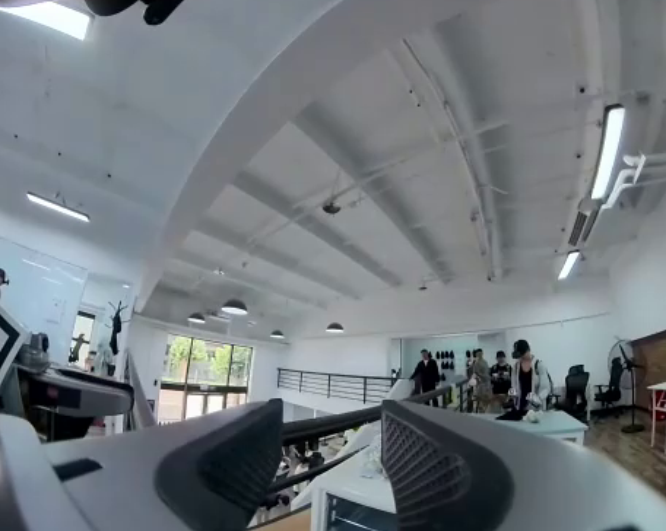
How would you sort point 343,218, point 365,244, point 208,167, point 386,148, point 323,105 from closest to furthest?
point 208,167, point 323,105, point 386,148, point 343,218, point 365,244

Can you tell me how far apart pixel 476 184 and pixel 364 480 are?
322.1 centimetres

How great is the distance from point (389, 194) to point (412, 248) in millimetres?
1605

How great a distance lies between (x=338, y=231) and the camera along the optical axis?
4.415m

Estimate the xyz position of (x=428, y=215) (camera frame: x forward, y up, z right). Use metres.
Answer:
(3.636, 0.892, 1.633)

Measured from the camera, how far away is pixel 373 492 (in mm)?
263

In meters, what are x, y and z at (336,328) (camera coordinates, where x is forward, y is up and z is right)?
(6.254, -1.852, 0.109)

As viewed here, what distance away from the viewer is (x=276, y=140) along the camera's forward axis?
2618 millimetres

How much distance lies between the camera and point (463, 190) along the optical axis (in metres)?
2.965

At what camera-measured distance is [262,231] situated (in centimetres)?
452.1

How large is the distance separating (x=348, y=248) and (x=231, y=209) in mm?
2527

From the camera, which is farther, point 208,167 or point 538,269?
point 538,269

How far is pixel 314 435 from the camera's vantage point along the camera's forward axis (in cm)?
78.5

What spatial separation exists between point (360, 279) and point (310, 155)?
4167 millimetres

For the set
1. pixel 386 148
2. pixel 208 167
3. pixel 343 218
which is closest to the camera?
pixel 208 167

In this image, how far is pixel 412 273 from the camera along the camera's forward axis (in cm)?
582.4

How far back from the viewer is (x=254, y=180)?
3.276 metres

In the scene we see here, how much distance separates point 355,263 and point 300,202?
2.356m

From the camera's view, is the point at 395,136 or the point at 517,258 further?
the point at 517,258

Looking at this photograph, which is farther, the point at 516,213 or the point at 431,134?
the point at 516,213

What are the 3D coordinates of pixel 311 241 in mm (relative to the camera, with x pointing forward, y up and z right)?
(4784, 527, -456)

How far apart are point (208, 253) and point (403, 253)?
4.816 metres

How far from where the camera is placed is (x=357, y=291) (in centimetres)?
721.2
